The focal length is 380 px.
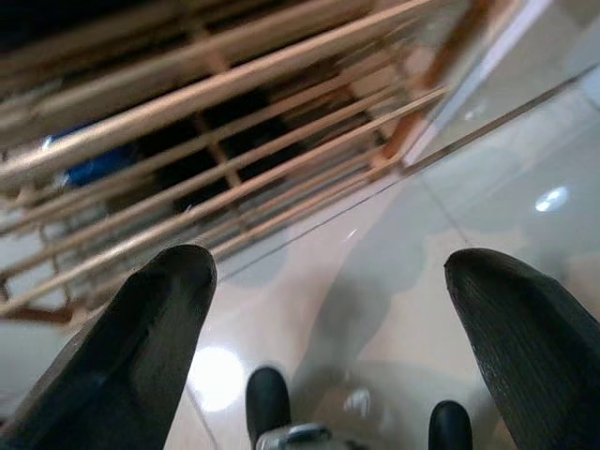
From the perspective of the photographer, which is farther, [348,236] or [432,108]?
[348,236]

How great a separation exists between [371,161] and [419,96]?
22.3 centimetres

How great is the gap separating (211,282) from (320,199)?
2.008ft

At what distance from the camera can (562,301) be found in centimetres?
6.9

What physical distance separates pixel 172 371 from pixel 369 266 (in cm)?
64.2

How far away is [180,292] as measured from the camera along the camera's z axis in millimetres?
77

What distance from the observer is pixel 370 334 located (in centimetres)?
66.9

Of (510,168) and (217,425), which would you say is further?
(510,168)

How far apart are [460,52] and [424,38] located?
0.044m

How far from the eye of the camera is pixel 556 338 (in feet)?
0.210

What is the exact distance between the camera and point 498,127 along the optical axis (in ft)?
2.648

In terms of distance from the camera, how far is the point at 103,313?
0.218 ft

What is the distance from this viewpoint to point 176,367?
0.076 metres

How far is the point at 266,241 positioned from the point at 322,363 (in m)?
0.233

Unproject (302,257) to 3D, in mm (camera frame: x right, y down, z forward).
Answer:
(-1, 60, 692)

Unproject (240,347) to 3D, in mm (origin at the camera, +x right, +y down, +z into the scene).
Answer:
(-106, 210, 651)

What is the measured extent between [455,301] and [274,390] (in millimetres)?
572

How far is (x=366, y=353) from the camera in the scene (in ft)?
2.168

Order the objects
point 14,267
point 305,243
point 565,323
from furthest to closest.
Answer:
point 305,243, point 14,267, point 565,323

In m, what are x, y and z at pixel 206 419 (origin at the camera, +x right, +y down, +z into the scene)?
(-0.158, 0.320, 0.623)

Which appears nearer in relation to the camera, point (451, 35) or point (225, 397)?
point (451, 35)

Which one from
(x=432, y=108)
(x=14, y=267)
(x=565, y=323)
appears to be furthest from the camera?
(x=432, y=108)

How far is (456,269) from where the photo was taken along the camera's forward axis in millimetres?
98
